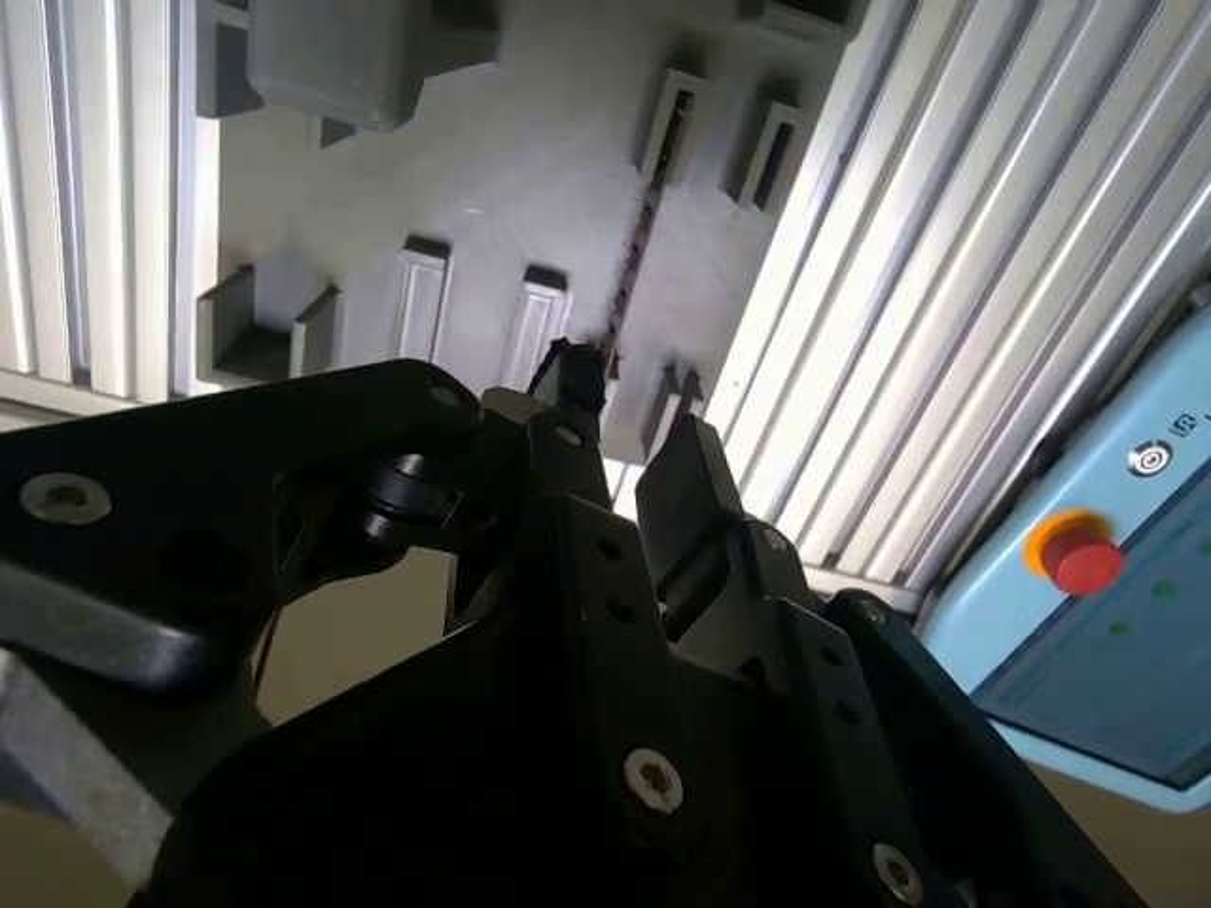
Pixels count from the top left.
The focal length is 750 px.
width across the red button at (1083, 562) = 3.0 cm
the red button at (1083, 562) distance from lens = 31.2 cm
